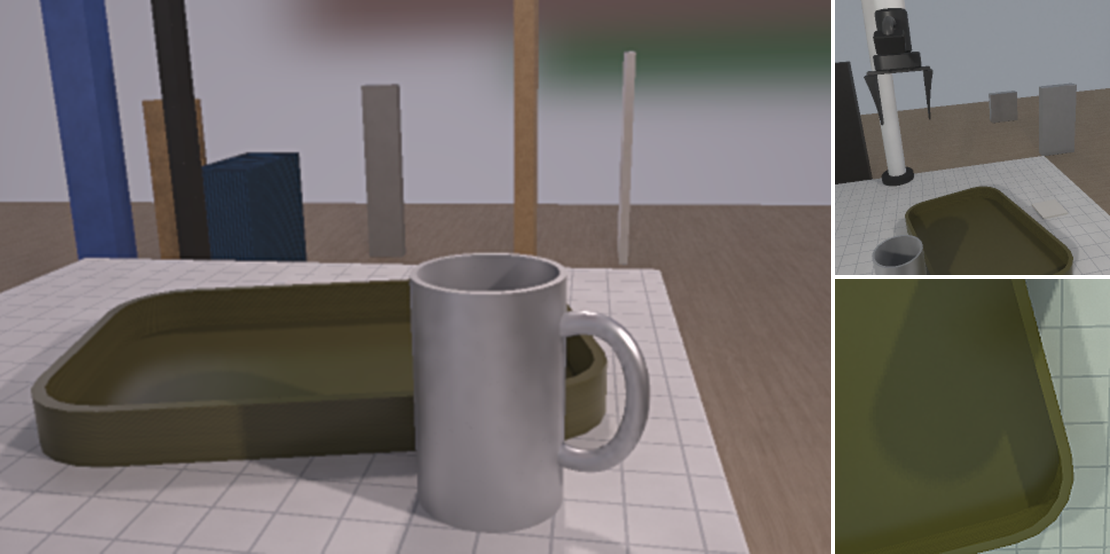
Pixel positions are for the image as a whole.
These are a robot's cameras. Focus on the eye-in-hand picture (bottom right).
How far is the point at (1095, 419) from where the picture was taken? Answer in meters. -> Close to 0.378 m.
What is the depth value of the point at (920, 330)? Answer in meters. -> That's 0.364 m.
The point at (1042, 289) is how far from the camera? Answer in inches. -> 14.0 in or so.
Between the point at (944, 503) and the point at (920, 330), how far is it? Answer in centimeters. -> 11.7 cm or so.
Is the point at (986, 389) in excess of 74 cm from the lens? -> No
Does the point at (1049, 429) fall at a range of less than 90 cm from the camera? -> Yes
